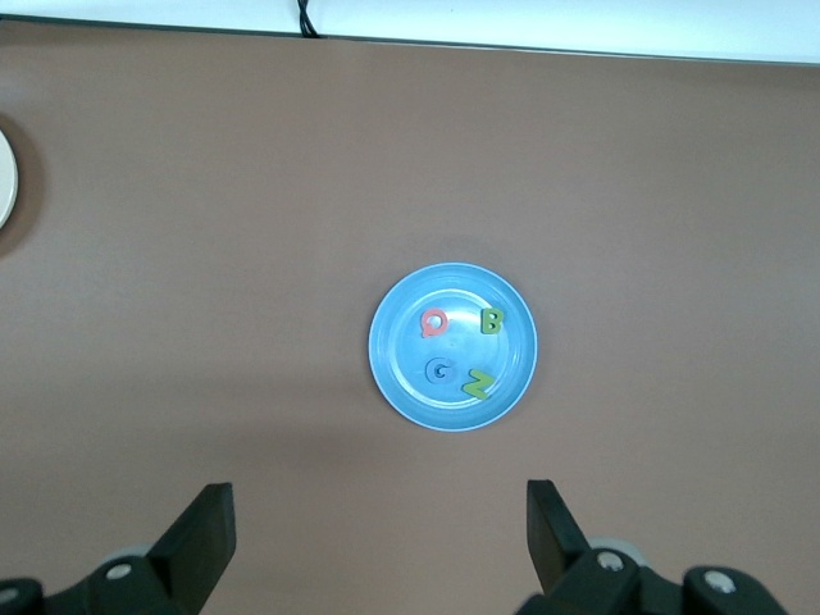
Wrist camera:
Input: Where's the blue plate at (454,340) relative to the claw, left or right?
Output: Right.
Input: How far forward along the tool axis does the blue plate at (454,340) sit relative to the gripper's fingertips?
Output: 439 millimeters.
